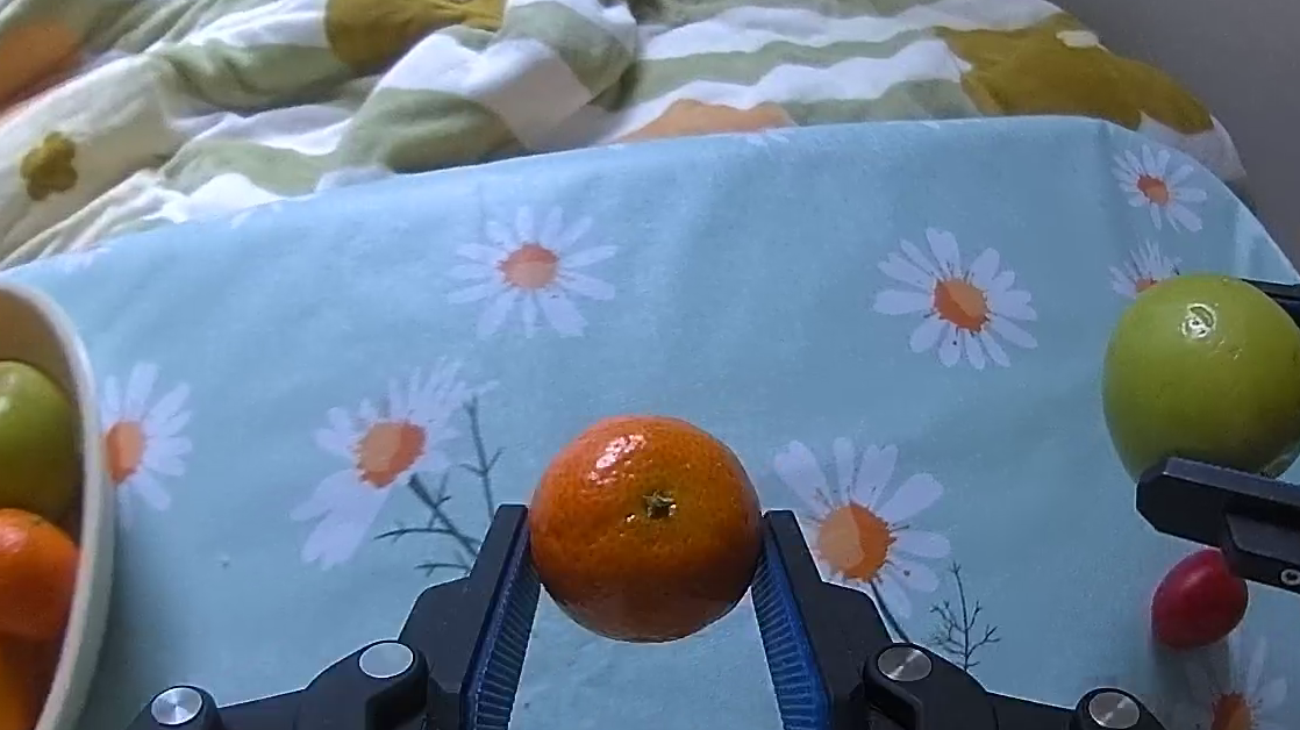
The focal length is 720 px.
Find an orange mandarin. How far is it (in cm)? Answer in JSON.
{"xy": [644, 524], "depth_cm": 9.8}
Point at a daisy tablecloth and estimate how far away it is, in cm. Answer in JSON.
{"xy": [537, 356], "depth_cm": 21.2}
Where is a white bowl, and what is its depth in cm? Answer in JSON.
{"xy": [90, 449], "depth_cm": 14.7}
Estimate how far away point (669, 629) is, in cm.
10.4
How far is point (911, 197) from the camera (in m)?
0.256
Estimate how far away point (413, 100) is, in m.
0.425
